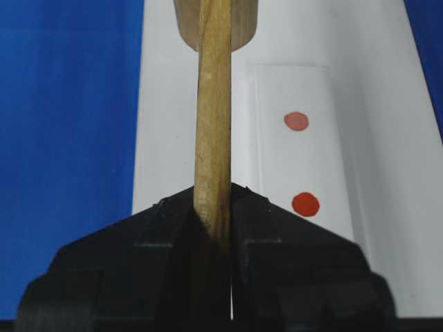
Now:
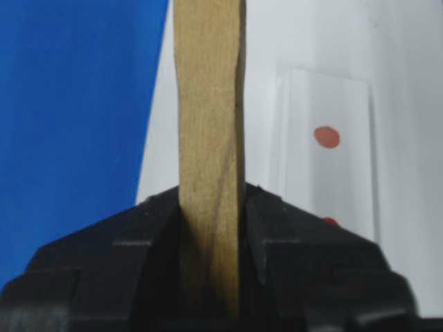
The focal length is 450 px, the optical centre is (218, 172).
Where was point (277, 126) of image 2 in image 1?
[252, 118]
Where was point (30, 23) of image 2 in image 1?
[23, 62]
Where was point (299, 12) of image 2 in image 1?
[262, 14]
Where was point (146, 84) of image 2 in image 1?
[130, 99]
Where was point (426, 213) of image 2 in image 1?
[401, 178]
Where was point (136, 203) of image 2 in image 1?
[132, 204]
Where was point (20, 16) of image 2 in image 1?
[14, 57]
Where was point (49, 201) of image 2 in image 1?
[56, 213]
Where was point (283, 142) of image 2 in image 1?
[257, 131]
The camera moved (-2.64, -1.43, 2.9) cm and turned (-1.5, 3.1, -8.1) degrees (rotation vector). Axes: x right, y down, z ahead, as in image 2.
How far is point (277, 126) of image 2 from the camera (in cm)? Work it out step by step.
Same point in image 1: (252, 118)
Lens distortion: small
Without the rotation = (252, 118) rotated by (1.5, -3.1, 8.1) degrees = (236, 110)
Parallax in x = 236 - 277 = -41 px
Pixels from centre = 236 - 218 = 18 px
Depth = (focal length * move right - pixels from centre * move ahead) / parallax = (450 * (-2.64) - 18 * 2.9) / (-41) = (-1188 - 52.2) / (-41) = -1240.2 / (-41) = 30.2 cm
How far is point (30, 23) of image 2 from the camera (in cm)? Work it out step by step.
Same point in image 1: (23, 62)
Lens distortion: small
Without the rotation = (23, 62) rotated by (1.5, -3.1, 8.1) degrees = (11, 18)
Parallax in x = 11 - 30 = -19 px
Pixels from centre = 11 - 218 = -207 px
Depth = (focal length * move right - pixels from centre * move ahead) / parallax = (450 * (-2.64) - (-207) * 2.9) / (-19) = (-1188 - (-600.3)) / (-19) = -587.7 / (-19) = 30.9 cm
